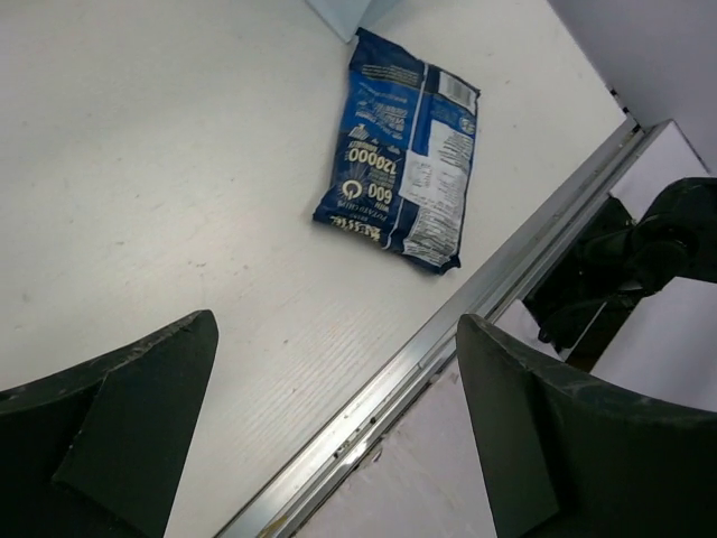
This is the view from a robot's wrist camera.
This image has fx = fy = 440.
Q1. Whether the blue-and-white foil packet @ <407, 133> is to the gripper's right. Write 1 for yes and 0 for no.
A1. 1

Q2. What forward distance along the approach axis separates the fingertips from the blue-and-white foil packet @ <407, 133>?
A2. about 10.6 in

